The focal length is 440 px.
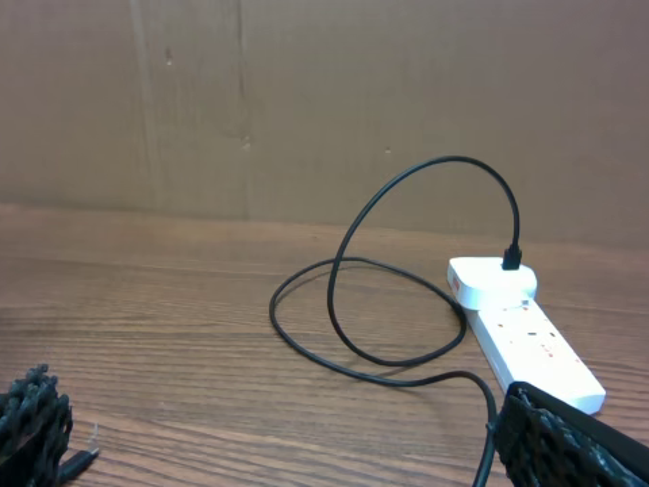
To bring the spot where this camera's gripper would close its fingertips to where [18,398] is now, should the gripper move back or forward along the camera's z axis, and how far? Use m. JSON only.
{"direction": "back", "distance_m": 0.020}

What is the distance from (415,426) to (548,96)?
430 millimetres

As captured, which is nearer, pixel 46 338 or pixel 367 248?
pixel 46 338

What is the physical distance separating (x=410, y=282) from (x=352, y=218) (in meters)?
0.164

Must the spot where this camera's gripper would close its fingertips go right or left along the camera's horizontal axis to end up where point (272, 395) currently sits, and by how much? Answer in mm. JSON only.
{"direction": "left", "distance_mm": 33}

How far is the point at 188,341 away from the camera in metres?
0.392

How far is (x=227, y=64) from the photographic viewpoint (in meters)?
0.560

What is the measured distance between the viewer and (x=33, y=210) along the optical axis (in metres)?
0.654

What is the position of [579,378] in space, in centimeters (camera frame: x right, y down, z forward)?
(18.5, 9.8, 33.4)

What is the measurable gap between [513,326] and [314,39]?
396 millimetres

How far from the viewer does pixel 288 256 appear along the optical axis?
21.53 inches

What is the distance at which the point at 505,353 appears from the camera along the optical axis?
0.356 meters

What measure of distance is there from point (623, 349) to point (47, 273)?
0.598m

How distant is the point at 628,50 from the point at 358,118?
0.306 metres

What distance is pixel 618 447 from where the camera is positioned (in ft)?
0.228

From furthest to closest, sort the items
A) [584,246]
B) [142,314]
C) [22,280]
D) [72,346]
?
[584,246]
[22,280]
[142,314]
[72,346]

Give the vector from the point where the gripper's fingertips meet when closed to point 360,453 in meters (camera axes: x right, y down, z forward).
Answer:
(0.031, 0.107, 0.203)

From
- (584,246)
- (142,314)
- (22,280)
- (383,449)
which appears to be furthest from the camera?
(584,246)

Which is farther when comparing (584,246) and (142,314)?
(584,246)

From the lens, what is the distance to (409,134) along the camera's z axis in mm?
578

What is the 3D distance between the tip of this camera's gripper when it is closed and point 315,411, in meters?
0.250

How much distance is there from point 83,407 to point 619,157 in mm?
641

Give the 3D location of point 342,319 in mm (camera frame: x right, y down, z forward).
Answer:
(17, 74, 431)

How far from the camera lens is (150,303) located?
17.42 inches

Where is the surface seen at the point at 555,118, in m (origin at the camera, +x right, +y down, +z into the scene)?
(0.279, -0.152, 0.553)

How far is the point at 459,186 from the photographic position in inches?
23.71
